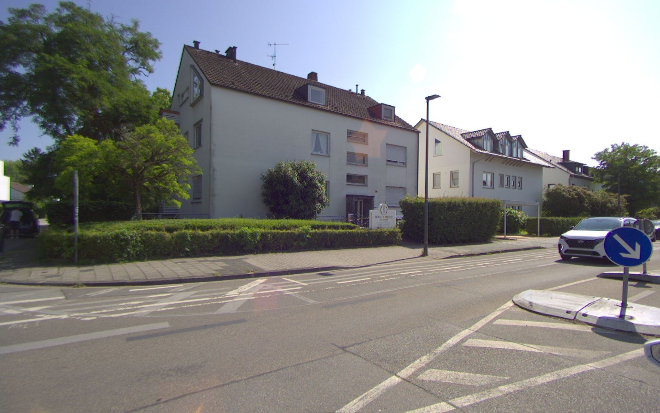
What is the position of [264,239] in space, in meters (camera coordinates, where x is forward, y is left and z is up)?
(12.29, 2.47, -1.06)

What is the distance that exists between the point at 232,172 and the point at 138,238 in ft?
26.2

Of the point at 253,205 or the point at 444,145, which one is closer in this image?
the point at 253,205

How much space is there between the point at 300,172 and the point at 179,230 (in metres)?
8.29

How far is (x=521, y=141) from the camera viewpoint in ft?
115

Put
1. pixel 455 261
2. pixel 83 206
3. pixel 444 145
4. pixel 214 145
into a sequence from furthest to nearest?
pixel 444 145 > pixel 214 145 > pixel 83 206 > pixel 455 261

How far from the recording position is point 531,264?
1127 cm

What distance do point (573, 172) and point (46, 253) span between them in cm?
5289

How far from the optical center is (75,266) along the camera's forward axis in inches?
355

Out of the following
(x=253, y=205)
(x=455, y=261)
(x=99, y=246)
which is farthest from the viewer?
(x=253, y=205)

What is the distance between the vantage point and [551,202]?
3614 centimetres

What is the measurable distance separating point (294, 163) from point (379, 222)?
5593mm

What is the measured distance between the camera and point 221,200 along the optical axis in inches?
678

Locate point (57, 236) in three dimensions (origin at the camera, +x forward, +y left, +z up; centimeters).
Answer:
(951, 772, -76)

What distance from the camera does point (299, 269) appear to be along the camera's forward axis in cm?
952

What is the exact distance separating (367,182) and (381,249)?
9.38 meters

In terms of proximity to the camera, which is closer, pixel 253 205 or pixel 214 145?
pixel 214 145

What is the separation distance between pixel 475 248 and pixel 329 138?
34.7 feet

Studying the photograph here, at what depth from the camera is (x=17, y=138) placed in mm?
20775

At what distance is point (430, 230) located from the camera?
17.0 metres

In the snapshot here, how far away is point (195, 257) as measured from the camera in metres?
10.6

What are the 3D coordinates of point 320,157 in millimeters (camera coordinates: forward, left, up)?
(20763, 738, 3054)

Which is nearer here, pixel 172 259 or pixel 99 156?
pixel 172 259
